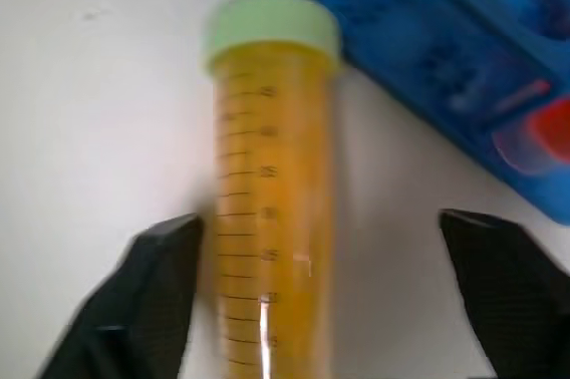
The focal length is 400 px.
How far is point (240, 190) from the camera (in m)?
0.092
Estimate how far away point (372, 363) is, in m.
0.105
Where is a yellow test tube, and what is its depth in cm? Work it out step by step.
Position in the image: (274, 42)
Endpoints: (218, 194), (331, 194)
Size in the image = 331 − 218 = 113 px
Actual size ≈ 2.8 cm
Distance = focal length × actual size ÷ size in the image = 400 × 2.8 ÷ 113 = 9.9 cm
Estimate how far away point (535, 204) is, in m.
0.123
